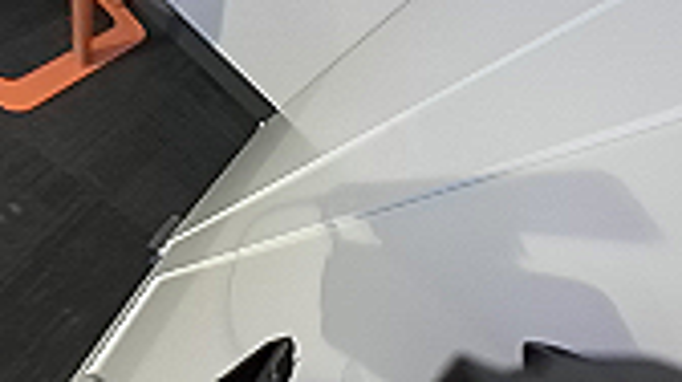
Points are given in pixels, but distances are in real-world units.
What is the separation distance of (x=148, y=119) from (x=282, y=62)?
1.283 feet

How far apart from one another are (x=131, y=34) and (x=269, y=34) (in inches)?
15.32

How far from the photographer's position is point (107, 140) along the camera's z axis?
896mm

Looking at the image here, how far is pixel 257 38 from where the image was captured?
0.97m

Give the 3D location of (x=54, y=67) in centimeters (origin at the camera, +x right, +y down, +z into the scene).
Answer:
(-67.0, -31.9, 86.1)

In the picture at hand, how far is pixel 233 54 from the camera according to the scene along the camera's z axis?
103.6 centimetres

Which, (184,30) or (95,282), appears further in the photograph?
(184,30)

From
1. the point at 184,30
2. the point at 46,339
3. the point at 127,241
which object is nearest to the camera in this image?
the point at 46,339

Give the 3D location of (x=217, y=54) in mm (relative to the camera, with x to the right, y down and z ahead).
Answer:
(-344, -423, 1050)

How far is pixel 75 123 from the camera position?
0.86m

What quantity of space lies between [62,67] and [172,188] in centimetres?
38.0

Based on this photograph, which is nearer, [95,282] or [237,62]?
[95,282]

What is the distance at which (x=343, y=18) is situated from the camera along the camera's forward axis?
0.86 meters

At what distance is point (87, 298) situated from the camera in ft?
2.58

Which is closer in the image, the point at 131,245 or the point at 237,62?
the point at 131,245

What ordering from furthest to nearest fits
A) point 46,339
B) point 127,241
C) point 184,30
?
point 184,30 > point 127,241 > point 46,339

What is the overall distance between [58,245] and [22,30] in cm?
51.5

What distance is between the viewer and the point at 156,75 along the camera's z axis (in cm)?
102.0

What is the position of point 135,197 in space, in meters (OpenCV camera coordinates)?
(-0.497, -0.010, 0.901)

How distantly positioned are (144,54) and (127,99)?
155 mm

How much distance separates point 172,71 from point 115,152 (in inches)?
12.07

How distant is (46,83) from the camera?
2.761 feet

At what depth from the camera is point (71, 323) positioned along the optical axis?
76.1 cm
